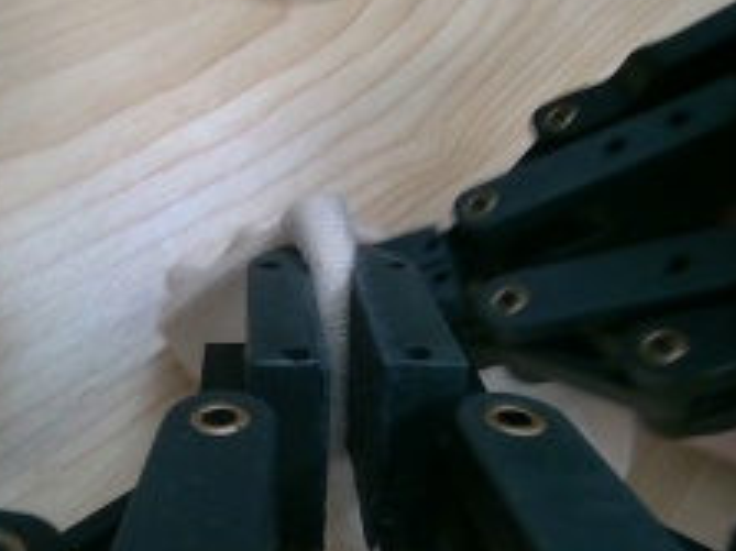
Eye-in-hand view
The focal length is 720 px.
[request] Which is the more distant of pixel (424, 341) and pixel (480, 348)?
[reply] Pixel (480, 348)
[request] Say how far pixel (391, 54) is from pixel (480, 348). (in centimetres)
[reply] Approximately 14.3 cm
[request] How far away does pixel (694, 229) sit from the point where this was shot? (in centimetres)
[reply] Approximately 14.0 cm
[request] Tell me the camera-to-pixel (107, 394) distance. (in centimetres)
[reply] Approximately 13.5 cm
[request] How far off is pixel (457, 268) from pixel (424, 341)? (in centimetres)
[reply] Approximately 4.7 cm
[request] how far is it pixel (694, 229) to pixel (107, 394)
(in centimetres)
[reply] Approximately 11.4 cm
